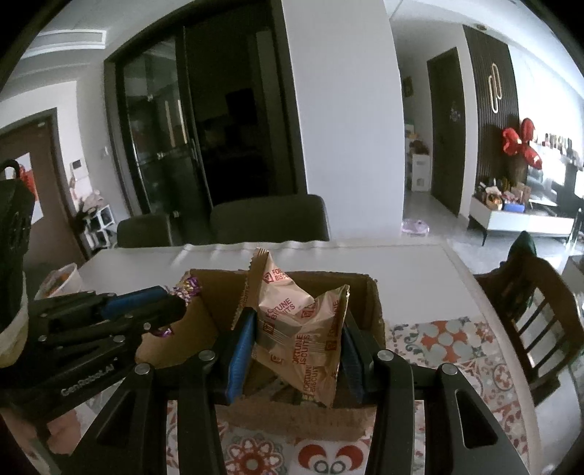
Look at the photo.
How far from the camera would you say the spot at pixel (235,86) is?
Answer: 114.5 centimeters
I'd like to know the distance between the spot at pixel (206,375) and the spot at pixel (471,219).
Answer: 265.1 centimeters
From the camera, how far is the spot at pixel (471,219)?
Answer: 185.5 centimeters
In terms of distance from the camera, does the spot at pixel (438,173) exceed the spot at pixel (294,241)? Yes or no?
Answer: yes
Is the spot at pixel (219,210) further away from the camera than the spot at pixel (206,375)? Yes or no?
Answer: yes
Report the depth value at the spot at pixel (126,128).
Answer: 124.8 centimeters
